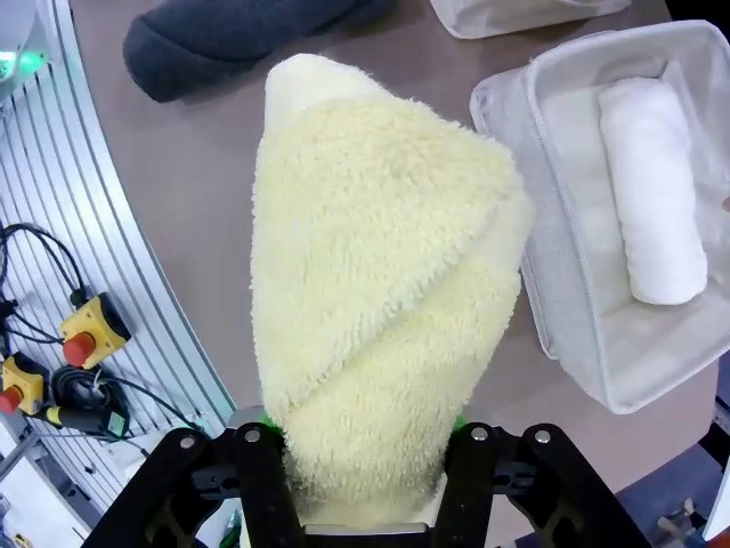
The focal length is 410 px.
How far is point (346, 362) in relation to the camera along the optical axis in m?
0.096

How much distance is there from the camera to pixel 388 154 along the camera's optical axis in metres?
0.090

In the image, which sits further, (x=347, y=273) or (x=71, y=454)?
(x=71, y=454)

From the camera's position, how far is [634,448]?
1.466 feet

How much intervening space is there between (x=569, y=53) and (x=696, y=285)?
252 millimetres

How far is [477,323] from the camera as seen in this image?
0.320 ft

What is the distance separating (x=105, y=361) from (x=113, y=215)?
226 mm

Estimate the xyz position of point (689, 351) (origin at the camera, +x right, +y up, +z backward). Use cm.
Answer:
(28.9, -6.2, -28.5)

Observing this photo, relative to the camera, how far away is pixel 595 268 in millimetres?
369

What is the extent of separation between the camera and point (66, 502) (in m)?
0.593

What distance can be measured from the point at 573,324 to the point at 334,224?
10.45 inches

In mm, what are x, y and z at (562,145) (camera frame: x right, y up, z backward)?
(179, 124, -334)

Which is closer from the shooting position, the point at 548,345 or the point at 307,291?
the point at 307,291

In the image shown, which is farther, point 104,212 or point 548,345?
point 104,212

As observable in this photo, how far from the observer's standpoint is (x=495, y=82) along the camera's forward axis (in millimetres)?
289

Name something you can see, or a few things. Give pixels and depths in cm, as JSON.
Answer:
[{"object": "basket", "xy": [548, 275], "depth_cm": 31.1}, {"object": "white towel", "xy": [653, 188], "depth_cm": 27.4}]

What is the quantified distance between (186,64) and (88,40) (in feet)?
0.555

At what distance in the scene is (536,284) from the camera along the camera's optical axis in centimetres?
35.2
